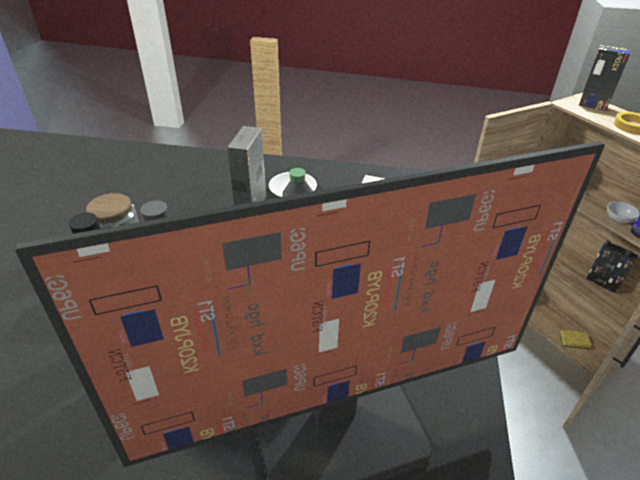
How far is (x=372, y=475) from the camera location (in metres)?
0.623

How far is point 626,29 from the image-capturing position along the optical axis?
1652 mm

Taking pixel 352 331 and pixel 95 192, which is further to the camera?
pixel 95 192

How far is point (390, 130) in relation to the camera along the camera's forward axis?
3.292 meters

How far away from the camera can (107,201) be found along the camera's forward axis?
36.45 inches

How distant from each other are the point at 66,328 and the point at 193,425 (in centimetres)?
21.1

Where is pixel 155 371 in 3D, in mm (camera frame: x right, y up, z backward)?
(-161, -129, -479)

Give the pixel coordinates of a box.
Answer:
[247,166]

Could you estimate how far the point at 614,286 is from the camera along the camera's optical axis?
5.613 feet

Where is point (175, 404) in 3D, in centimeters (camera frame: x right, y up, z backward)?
(-15.4, -17.6, -52.2)

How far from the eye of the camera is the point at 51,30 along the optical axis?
4.499 meters

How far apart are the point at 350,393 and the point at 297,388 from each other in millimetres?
83

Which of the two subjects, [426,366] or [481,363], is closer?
[426,366]

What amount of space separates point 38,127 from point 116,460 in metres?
3.225

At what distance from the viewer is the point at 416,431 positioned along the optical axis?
670 mm

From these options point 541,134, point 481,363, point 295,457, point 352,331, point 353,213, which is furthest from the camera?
point 541,134

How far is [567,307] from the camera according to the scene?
1.992 metres

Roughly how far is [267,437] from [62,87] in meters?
3.909
